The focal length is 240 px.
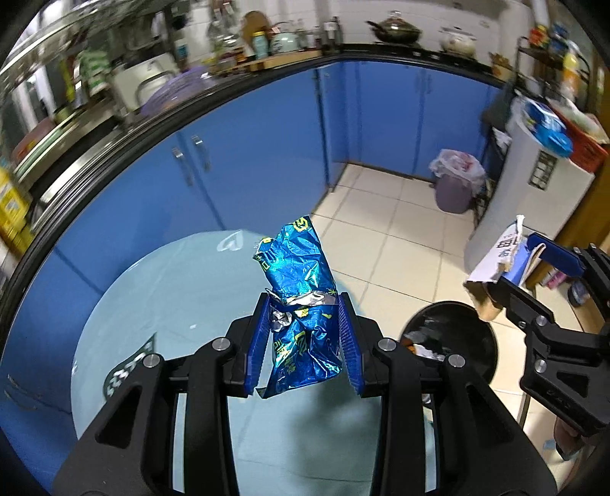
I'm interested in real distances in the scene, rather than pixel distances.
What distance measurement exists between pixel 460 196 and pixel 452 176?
0.13m

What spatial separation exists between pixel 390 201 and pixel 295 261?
1.29 m

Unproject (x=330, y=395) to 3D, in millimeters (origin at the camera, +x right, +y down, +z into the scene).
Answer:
(28, 159, 213)

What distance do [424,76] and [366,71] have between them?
1.041 feet

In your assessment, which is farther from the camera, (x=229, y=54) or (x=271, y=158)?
(x=229, y=54)

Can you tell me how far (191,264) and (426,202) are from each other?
1.29m

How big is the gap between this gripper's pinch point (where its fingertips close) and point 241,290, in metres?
0.21

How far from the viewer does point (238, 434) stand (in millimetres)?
189

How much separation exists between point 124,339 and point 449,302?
592 millimetres

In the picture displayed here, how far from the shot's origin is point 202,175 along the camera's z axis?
54.2cm

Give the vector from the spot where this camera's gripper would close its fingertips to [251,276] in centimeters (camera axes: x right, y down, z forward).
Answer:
(-7.6, 1.0, 20.3)

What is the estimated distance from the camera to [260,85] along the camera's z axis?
599 millimetres

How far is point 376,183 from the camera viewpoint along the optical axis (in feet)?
4.58

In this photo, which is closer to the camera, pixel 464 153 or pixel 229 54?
pixel 229 54

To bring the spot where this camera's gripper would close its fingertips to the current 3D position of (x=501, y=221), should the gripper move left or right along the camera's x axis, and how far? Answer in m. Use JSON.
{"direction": "right", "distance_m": 0.743}

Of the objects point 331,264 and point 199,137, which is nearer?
point 199,137

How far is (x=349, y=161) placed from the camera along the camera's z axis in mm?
1535

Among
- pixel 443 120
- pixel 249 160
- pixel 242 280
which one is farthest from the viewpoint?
pixel 443 120

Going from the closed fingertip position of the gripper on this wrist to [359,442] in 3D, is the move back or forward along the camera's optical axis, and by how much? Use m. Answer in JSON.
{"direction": "forward", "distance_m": 0.041}

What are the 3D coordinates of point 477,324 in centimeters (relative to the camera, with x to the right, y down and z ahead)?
(36.3, 16.7, 37.5)

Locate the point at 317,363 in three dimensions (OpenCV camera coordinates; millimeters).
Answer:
(6, 56, 102)

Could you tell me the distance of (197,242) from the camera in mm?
399

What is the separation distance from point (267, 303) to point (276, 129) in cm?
78.2

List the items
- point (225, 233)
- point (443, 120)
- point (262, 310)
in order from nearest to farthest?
point (262, 310) < point (225, 233) < point (443, 120)

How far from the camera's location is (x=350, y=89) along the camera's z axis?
3.697 ft

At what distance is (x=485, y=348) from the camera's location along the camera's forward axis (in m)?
0.35

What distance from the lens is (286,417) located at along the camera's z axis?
0.657 ft
